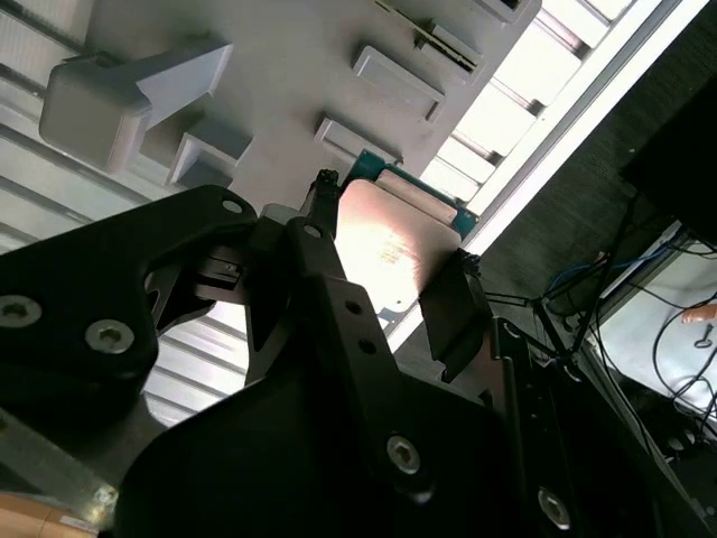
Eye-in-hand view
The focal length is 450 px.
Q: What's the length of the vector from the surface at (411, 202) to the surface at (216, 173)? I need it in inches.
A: approximately 7.9 inches
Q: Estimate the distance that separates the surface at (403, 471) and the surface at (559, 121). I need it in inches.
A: approximately 11.3 inches
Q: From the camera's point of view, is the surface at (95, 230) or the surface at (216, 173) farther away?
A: the surface at (216, 173)
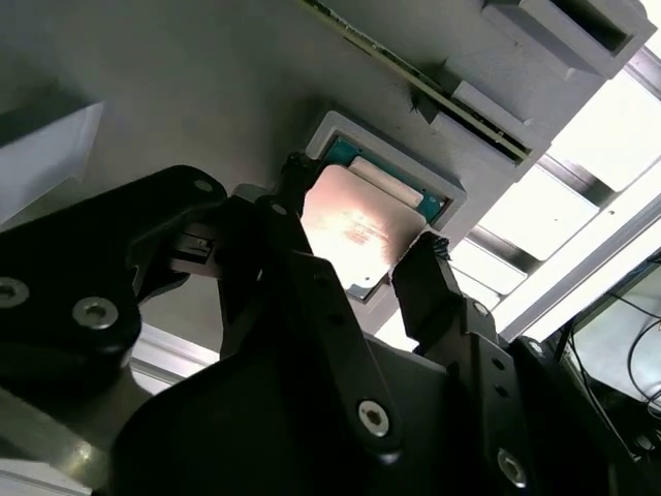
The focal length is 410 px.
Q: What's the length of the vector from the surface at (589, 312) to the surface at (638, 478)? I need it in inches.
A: approximately 48.8 inches
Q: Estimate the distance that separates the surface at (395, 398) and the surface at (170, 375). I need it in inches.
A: approximately 7.4 inches
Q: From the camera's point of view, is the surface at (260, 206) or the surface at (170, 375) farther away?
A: the surface at (170, 375)
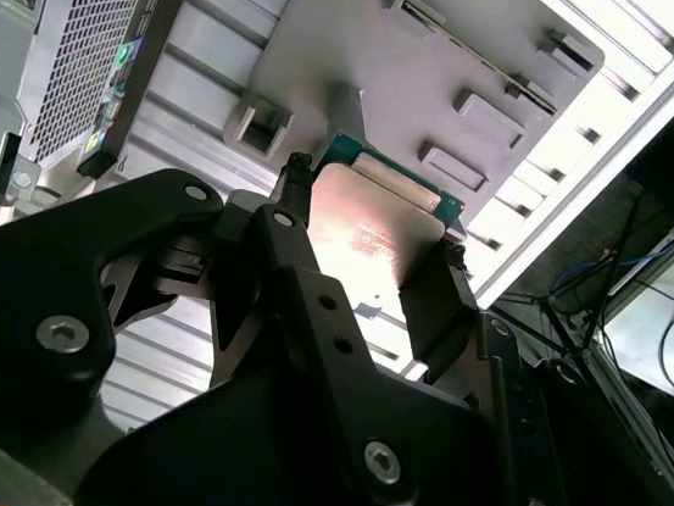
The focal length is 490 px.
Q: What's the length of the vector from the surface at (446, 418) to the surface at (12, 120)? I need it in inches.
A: approximately 9.5 inches
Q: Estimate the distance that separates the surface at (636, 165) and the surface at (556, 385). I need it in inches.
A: approximately 55.4 inches
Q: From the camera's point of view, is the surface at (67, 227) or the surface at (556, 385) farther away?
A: the surface at (556, 385)
